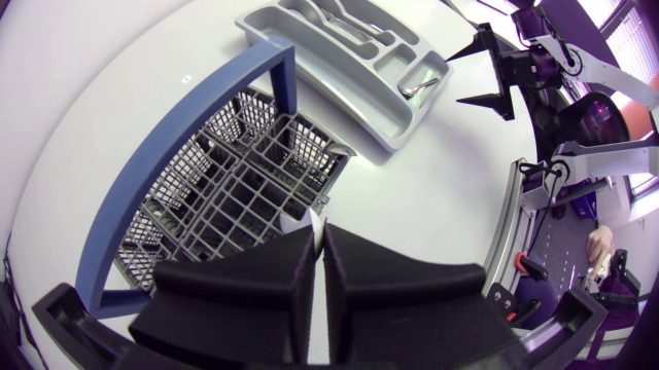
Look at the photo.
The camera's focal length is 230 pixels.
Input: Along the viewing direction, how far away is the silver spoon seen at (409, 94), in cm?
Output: 37.9 centimeters
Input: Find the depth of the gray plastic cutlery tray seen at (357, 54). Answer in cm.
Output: 40.0 centimeters
